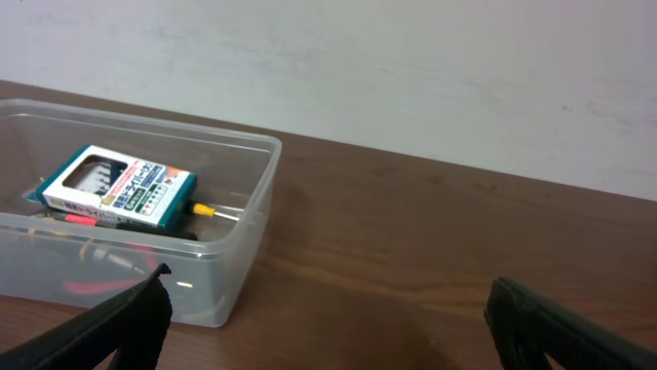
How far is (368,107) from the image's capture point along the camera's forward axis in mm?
580

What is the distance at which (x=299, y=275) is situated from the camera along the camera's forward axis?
33.0 centimetres

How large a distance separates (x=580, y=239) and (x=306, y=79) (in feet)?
1.546

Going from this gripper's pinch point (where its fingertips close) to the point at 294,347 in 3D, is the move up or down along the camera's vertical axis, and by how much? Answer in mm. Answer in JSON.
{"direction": "down", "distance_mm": 96}

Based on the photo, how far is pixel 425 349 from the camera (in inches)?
10.85

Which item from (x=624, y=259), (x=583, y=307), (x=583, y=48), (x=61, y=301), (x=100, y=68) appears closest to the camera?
(x=61, y=301)

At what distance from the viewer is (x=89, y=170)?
1.144 ft

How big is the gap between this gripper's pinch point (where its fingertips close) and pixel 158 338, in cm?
4.6

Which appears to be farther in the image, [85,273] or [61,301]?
[61,301]

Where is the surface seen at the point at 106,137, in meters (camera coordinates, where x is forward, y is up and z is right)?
(0.368, 0.051, -0.244)

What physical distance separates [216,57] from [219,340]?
0.481 meters

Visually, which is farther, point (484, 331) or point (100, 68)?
point (100, 68)

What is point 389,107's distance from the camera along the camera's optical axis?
0.574m

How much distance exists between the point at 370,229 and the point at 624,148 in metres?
0.471

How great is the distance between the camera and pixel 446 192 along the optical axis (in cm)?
51.4

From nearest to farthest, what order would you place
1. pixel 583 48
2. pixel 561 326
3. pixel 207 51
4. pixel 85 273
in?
pixel 561 326, pixel 85 273, pixel 583 48, pixel 207 51

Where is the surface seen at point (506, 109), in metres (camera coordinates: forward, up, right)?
(0.544, 0.122, 0.298)

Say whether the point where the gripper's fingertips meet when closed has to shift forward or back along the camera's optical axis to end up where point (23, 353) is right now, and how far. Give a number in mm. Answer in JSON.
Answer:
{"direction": "back", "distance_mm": 39}

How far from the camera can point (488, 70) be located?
51.9cm

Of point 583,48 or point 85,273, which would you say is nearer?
point 85,273

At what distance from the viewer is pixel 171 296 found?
24.3 cm

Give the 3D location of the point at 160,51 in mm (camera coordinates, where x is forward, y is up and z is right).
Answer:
(594, 236, -296)

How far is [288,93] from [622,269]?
534 mm

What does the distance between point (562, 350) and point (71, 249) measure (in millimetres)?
278

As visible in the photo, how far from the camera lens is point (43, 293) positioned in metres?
0.266

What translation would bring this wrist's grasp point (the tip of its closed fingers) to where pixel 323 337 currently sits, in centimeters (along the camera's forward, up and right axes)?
(18.0, -9.2, -0.1)

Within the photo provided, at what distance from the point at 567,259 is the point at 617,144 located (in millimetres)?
278
